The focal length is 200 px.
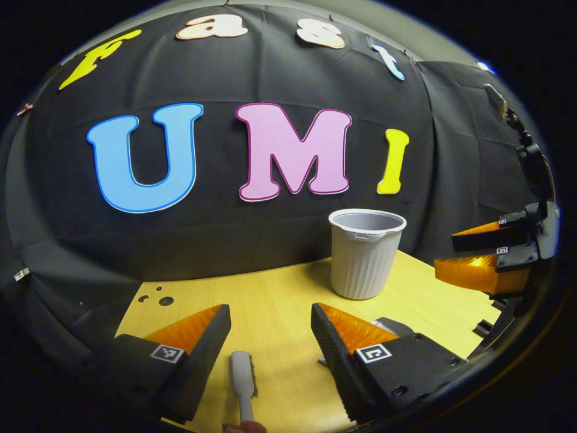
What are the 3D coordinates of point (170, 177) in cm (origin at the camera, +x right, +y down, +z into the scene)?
(-29.8, -11.8, 41.7)

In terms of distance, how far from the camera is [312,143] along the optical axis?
0.54 meters

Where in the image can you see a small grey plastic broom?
(243, 377)

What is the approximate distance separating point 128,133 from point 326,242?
759mm

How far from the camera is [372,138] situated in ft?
2.03

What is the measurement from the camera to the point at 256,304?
1.650ft

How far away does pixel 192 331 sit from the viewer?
3.48 inches

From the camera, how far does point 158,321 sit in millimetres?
383

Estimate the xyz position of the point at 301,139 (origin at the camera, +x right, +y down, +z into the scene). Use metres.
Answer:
(0.042, -0.255, 0.524)

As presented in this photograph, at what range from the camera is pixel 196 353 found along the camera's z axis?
66 millimetres

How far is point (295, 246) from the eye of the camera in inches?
26.20

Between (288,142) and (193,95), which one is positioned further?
(288,142)

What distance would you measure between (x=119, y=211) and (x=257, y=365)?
557mm

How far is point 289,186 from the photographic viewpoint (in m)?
0.57

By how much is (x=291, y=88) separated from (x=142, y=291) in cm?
91.2

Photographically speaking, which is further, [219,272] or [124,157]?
[219,272]

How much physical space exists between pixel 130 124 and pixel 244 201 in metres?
0.41

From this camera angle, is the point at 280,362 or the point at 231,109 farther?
the point at 231,109
